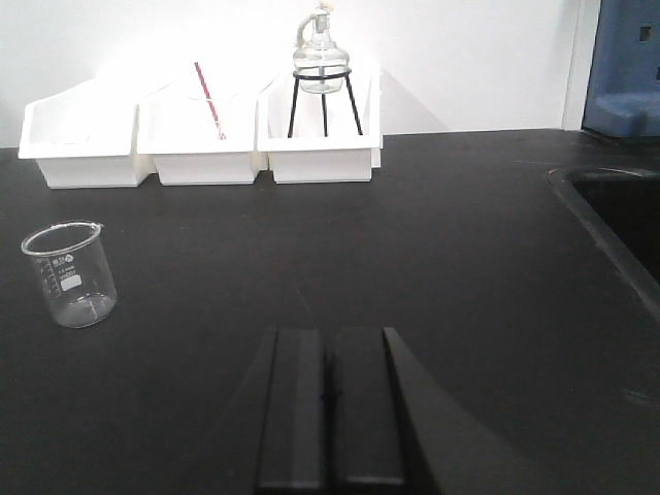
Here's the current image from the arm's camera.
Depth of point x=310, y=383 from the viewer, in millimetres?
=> 93 millimetres
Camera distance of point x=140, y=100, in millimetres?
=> 684 millimetres
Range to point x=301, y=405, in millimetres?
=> 87 millimetres
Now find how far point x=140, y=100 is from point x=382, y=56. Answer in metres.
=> 0.372 metres
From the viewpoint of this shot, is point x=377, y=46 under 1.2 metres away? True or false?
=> true
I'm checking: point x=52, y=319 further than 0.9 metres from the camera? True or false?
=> false
